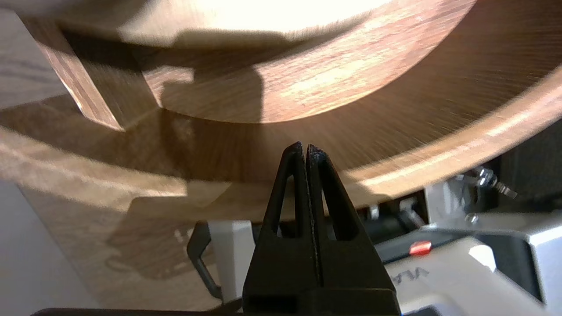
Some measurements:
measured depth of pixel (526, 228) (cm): 26.9
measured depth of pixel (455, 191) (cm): 53.7
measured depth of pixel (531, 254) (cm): 26.5
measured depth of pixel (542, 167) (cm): 31.6
